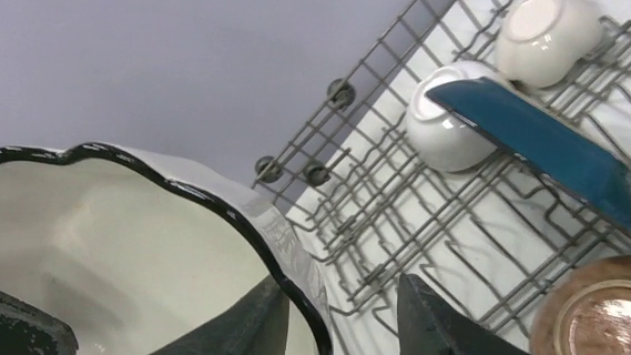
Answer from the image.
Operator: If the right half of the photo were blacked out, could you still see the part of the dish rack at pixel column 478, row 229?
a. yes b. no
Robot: b. no
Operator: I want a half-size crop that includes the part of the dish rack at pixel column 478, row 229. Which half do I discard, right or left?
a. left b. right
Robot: a. left
